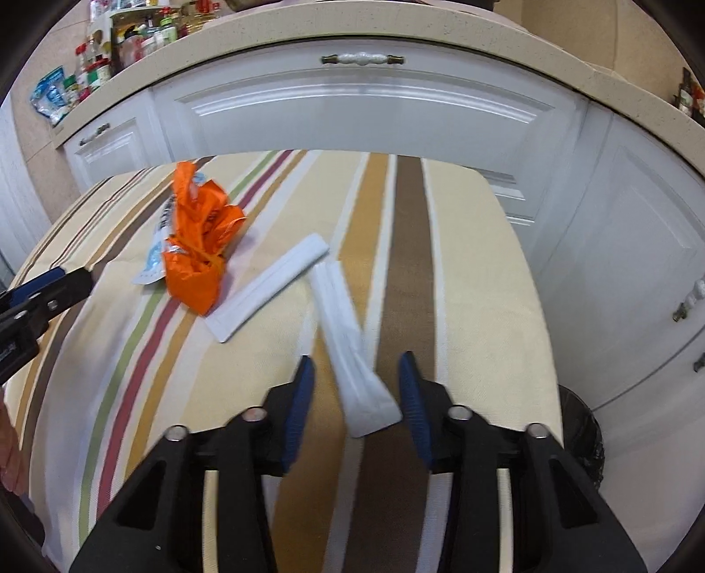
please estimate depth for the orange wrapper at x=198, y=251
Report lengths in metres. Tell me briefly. The range from the camera to the orange wrapper at x=198, y=251 is 0.135 m.
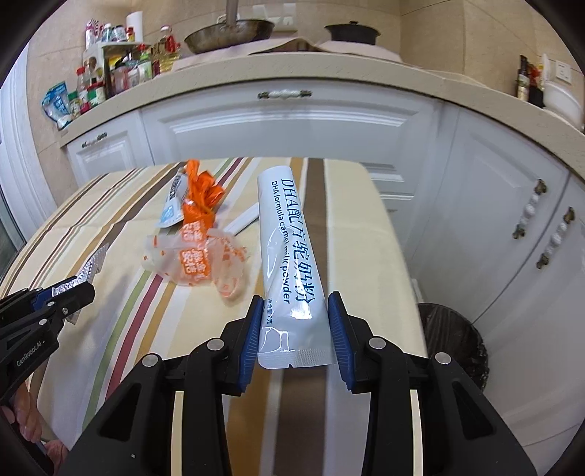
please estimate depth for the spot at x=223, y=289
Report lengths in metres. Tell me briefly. The range from the camera to the spot at x=223, y=289 is 0.172 m.
